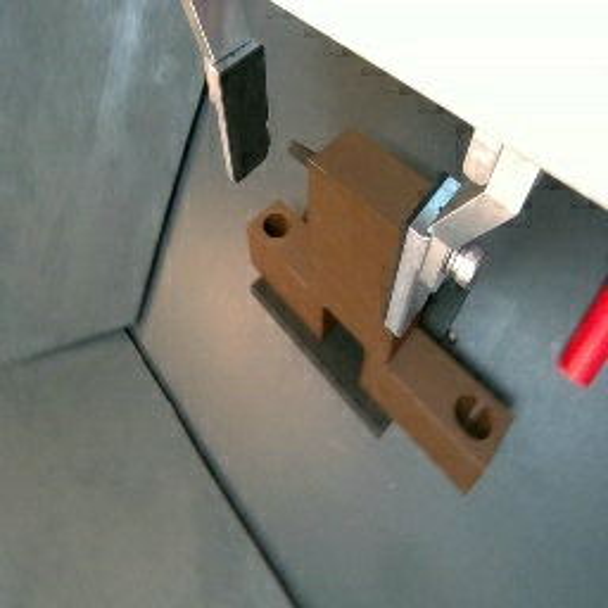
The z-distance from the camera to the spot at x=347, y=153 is 0.176 m.
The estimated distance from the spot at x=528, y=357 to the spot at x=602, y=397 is 0.035 m.
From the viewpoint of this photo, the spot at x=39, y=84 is 0.329 m away.
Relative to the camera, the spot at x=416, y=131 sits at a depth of 0.238 m.
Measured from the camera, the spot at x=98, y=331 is 0.405 m away.
